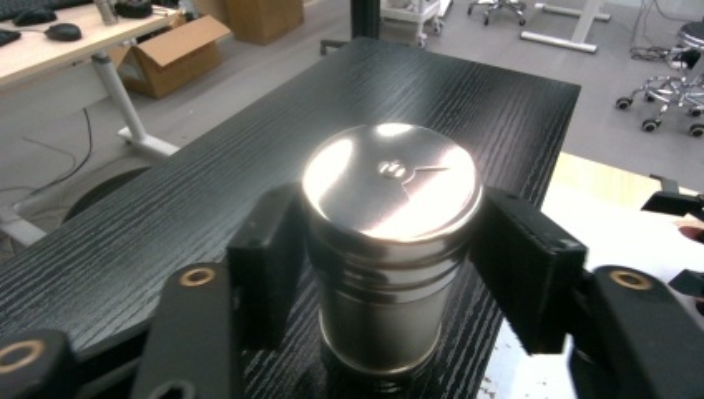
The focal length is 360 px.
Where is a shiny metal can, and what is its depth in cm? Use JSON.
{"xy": [392, 183], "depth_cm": 8.1}
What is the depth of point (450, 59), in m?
0.31
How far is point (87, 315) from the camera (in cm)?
14.3
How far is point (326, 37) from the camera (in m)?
2.60
